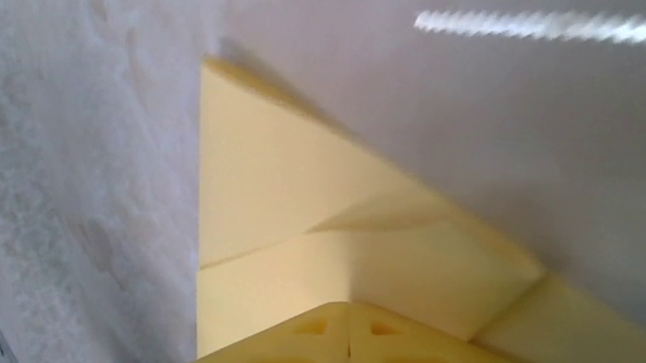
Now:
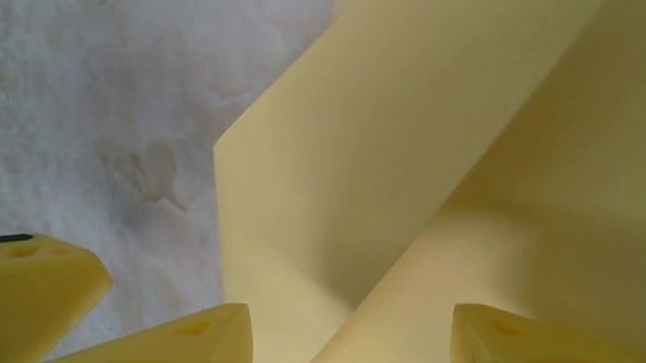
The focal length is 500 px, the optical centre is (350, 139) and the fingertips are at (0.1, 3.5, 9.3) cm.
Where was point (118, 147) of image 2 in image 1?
[69, 212]
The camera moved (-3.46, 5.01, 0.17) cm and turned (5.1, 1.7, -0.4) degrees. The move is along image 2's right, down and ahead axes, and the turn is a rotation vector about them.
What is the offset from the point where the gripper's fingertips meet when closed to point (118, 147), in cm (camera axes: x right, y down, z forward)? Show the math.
Match in image 1: (69, 212)
Lens distortion: small
Corrected for the turn = (69, 212) rotated by (-5.1, -1.7, 0.4) degrees = (43, 258)
Parallax in y = 258 - 147 = 111 px
Pixels from centre = 258 - 139 = 119 px
Depth = (focal length * move down - pixels from centre * move ahead) / parallax = (500 * 5.01 - 119 * 0.17) / 111 = (2505 - 20.23) / 111 = 2484.77 / 111 = 22.4 cm
Right of the camera = (x - centre x) * depth / focal length = (118 - 350) * 22.4 / 500 = -10.4 cm
Down from the camera = (y - centre y) * depth / focal length = (147 - 139) * 22.4 / 500 = 0.4 cm
From the fingertips = (right, down, depth) - fingertips = (-10.4, 0.4, 22.4) - (0.1, 3.5, 9.3) = (-10.5, -3.1, 13.1) cm
Is that point where the fingertips would close? no
